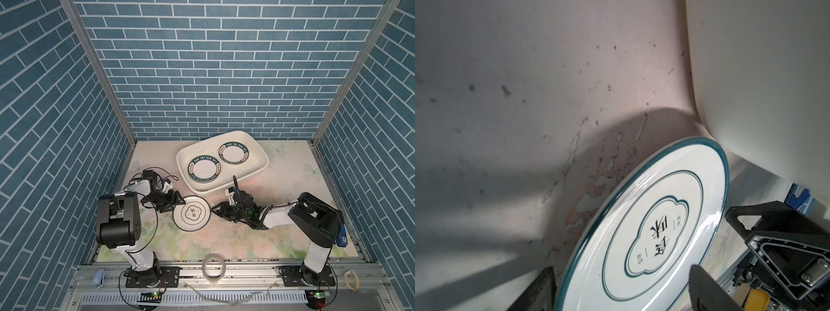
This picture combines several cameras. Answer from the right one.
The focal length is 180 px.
What's the distance to the spot at pixel <569, 136> from the camera position? Don't use digits.
Answer: Eight centimetres
Which has the larger distance to the camera, the spot at pixel <520, 212> or the plate at <650, 229>?
Answer: The plate at <650, 229>
what depth is the spot at pixel <462, 52> at
Don't use digits.
Answer: Six centimetres
